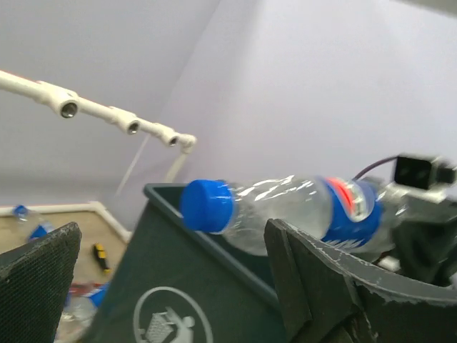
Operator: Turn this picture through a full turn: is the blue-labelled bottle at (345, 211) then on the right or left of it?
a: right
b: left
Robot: a
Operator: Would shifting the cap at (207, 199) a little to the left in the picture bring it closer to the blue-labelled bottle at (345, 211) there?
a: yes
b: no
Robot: b
